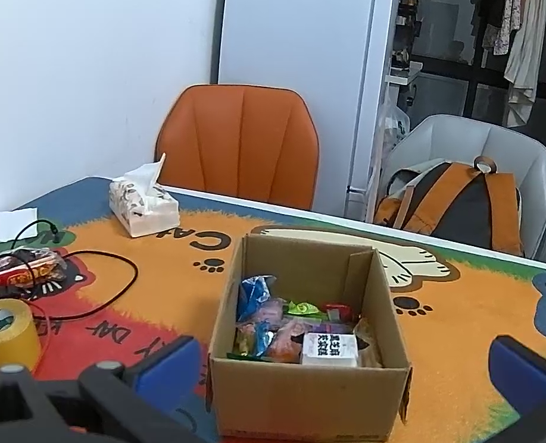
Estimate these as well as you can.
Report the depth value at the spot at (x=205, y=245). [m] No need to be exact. The depth is 0.69 meters.
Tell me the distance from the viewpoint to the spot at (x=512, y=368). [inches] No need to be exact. About 4 inches from the camera.
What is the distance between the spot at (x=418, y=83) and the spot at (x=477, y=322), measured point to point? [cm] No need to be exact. I get 306 centimeters.
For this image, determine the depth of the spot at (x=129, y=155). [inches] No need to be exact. Looks like 45 inches.
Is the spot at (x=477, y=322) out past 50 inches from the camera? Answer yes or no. No.
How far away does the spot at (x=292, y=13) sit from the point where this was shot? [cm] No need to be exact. The depth is 126 centimeters.
